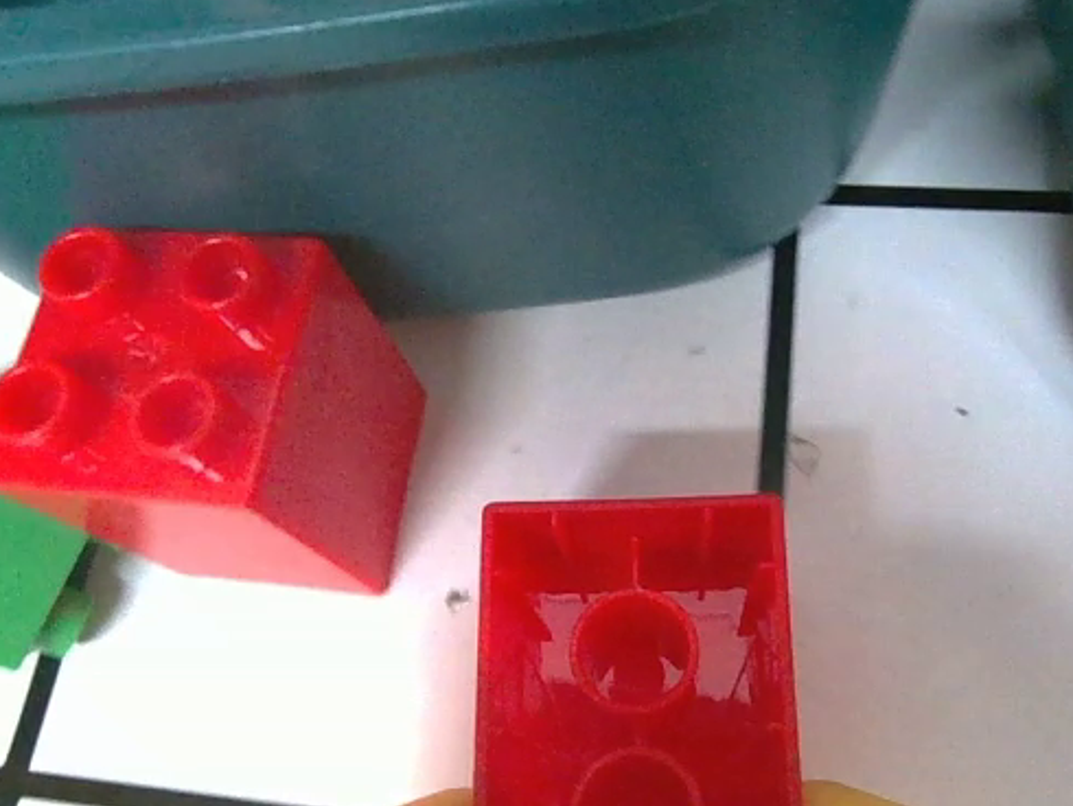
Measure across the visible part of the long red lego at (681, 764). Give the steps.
True size ≈ 3.0 cm
Endpoints: (478, 764), (798, 764)
Size in the image = 798 − 478 = 320 px
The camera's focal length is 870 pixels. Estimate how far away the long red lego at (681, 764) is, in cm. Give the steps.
Distance = focal length × true size / size in the image = 870 × 3.0 / 320 = 8.2 cm
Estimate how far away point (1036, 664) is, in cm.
10.9
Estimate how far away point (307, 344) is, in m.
0.09
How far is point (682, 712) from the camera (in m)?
0.09
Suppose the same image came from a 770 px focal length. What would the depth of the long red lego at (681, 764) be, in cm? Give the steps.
Distance = focal length × true size / size in the image = 770 × 3.0 / 320 = 7.2 cm
